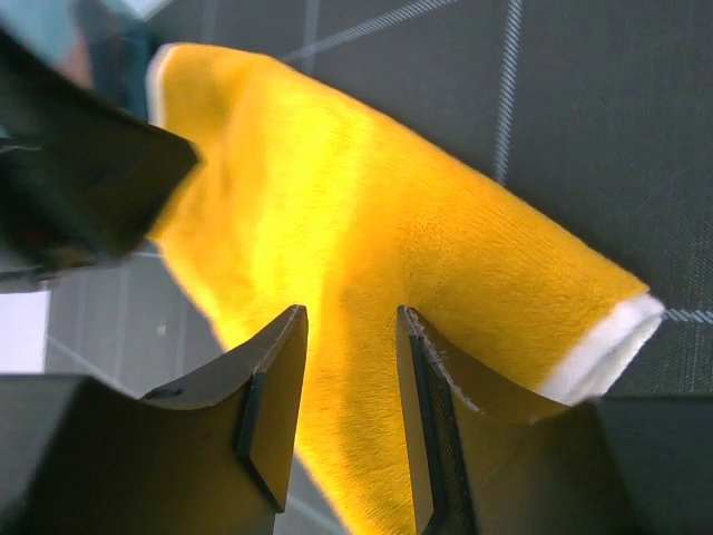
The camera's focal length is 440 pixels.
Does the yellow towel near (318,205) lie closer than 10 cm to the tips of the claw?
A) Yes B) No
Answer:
A) Yes
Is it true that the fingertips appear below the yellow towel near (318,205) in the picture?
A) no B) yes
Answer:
B) yes
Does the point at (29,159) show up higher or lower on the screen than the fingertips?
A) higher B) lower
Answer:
A) higher
